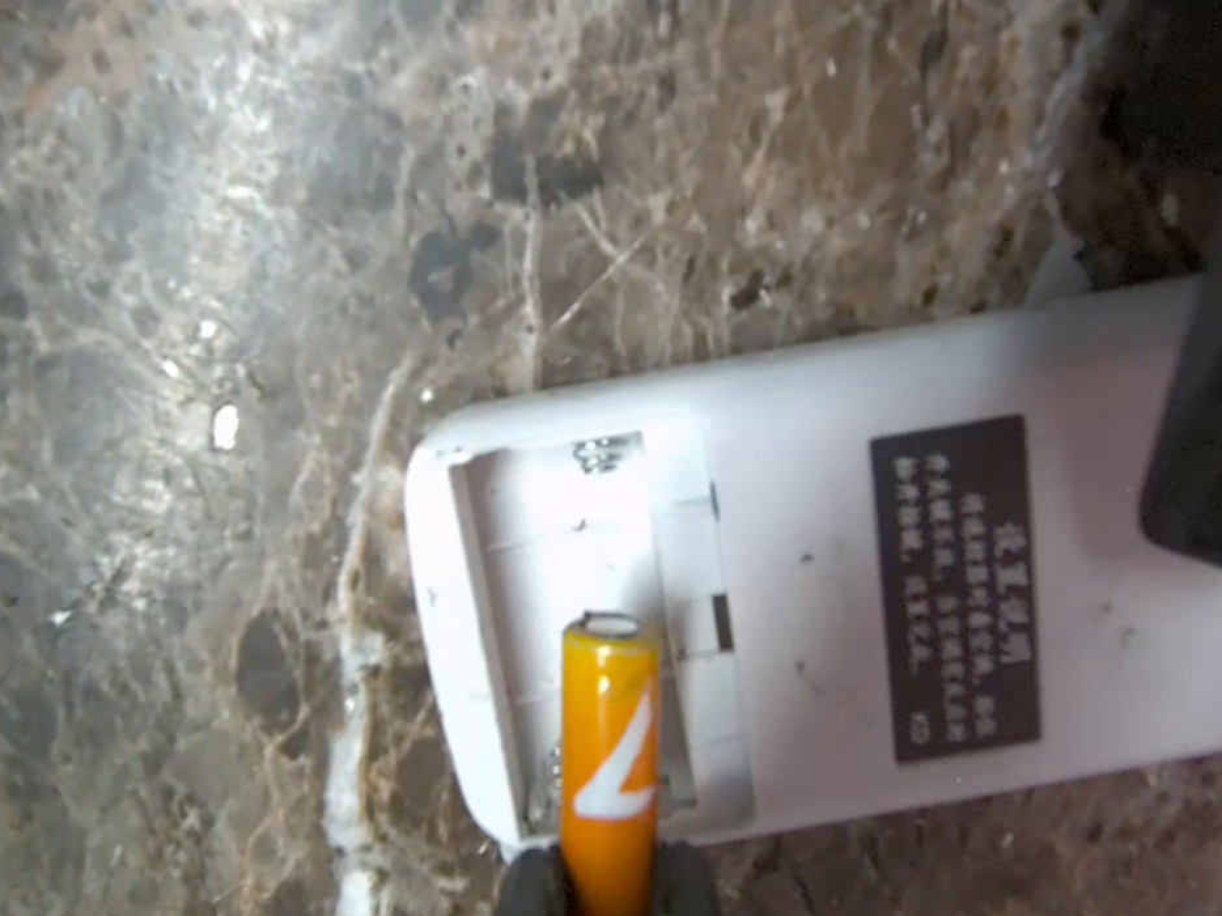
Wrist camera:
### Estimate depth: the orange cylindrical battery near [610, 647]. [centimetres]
8.7

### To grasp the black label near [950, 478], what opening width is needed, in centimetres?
1.7

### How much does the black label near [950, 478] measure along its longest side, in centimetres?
3.6

